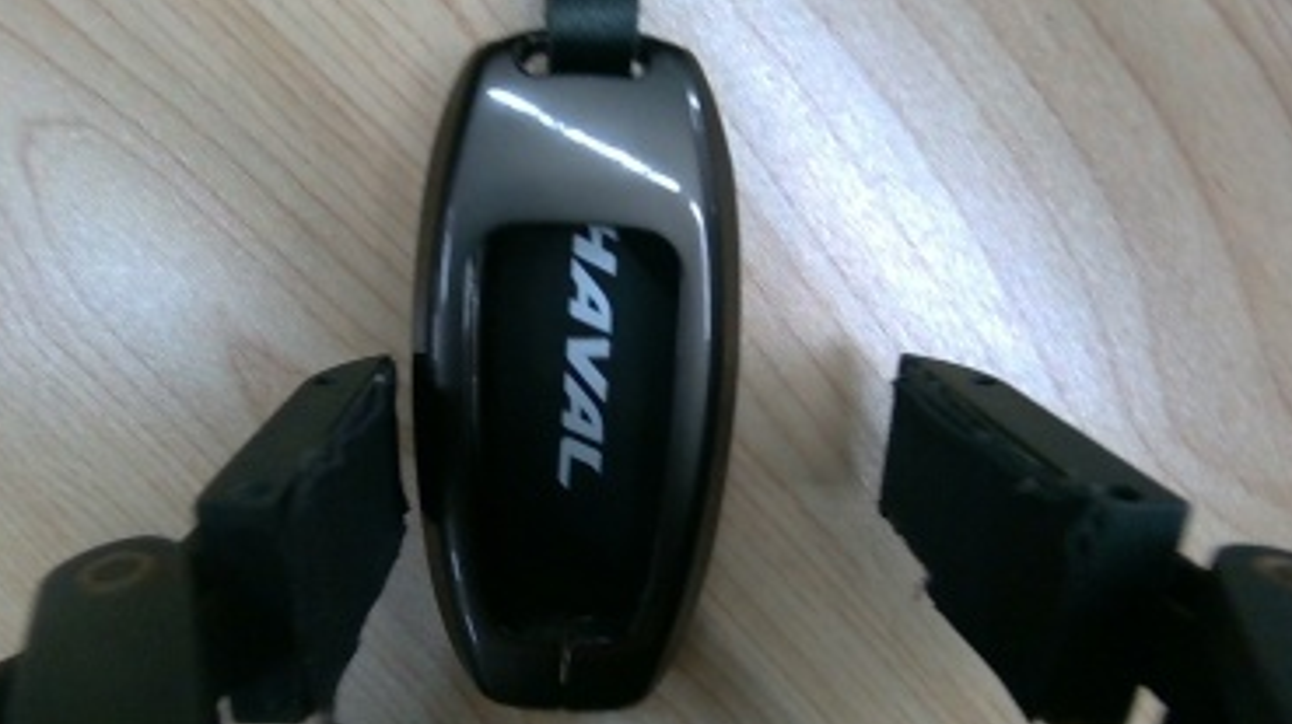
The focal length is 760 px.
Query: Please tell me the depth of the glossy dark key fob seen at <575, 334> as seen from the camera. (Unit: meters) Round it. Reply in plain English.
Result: Seen from the camera, the glossy dark key fob seen at <575, 334> lies at a depth of 0.10 m.
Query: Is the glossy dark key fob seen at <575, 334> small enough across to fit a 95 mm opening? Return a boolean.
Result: True
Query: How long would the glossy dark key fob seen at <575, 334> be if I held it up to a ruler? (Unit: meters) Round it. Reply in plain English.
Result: The length of the glossy dark key fob seen at <575, 334> is about 0.08 m.
